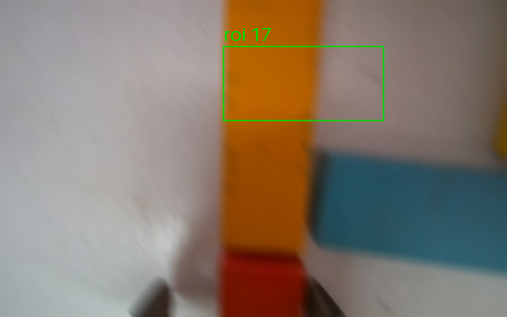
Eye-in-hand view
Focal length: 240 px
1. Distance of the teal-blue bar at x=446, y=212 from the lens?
7.7 centimetres
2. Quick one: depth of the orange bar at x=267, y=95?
7.4 centimetres
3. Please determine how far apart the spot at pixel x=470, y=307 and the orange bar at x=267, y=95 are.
11.2 centimetres
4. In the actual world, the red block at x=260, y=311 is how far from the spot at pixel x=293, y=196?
4.1 centimetres
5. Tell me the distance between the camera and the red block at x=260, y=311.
8.4 centimetres
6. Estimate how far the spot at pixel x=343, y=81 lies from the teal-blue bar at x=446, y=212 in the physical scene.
5.1 centimetres
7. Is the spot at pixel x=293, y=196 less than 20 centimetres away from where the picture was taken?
yes
